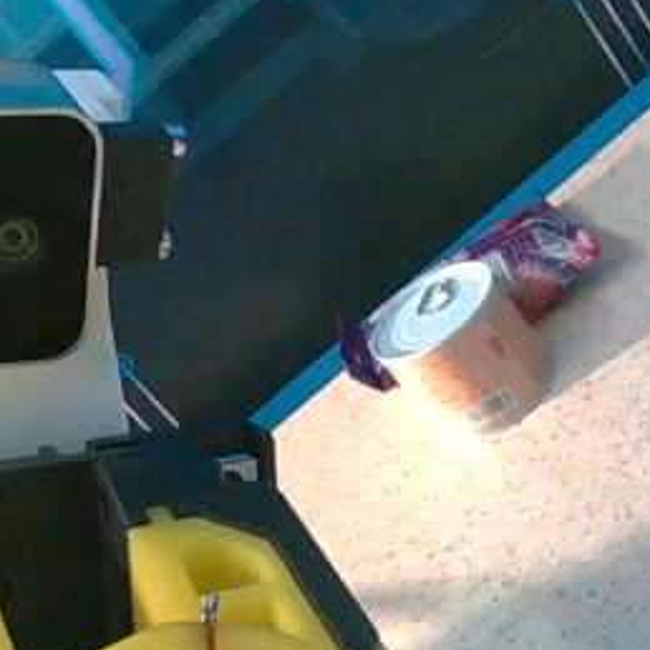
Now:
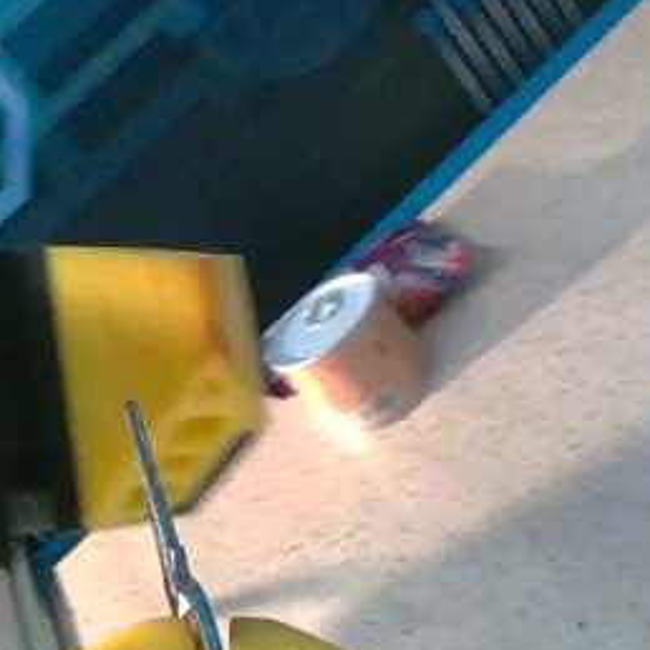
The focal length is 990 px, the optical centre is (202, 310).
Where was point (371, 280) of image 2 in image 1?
[488, 270]
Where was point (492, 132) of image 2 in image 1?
[634, 109]
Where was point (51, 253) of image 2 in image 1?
moved
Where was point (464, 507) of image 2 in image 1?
[581, 532]
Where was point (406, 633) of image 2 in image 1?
out of view
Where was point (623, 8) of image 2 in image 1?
out of view
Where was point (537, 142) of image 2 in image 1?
out of view
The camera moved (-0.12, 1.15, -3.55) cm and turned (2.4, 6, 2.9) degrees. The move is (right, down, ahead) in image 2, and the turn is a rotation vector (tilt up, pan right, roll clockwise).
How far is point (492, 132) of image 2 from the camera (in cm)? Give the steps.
Match in image 1: (634, 109)
Lens distortion: small
Without the rotation = (634, 109) rotated by (-2.4, -6, -2.9) degrees = (504, 141)
Parallax in x = 504 - 492 = 12 px
Pixels from centre = 504 - 202 = 302 px
Depth = (focal length · move right - pixels from centre · move ahead) / parallax = (990 · (-0.12) - 302 · (-3.55)) / 12 = (-118.8 - (-1072.1)) / 12 = 953.3 / 12 = 79.4 cm
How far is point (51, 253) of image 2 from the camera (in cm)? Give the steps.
Match in image 1: it moved, so can't triangulate
Depth ≈ 19.8 cm
